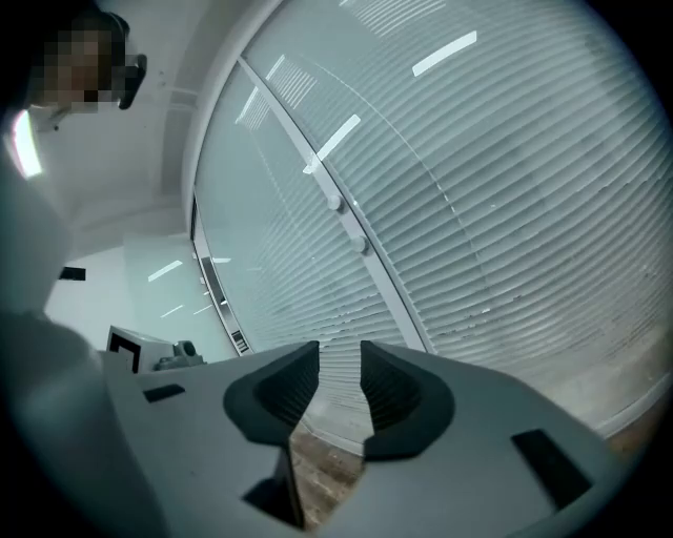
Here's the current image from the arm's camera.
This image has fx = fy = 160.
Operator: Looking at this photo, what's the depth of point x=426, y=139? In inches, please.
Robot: 8.5 in
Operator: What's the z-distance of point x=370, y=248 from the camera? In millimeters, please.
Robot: 311 mm
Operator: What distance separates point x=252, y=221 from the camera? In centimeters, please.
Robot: 58.5 cm
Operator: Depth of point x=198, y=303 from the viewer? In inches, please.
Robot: 61.7 in
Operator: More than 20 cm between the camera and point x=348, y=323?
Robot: yes
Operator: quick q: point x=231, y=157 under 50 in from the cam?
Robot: yes
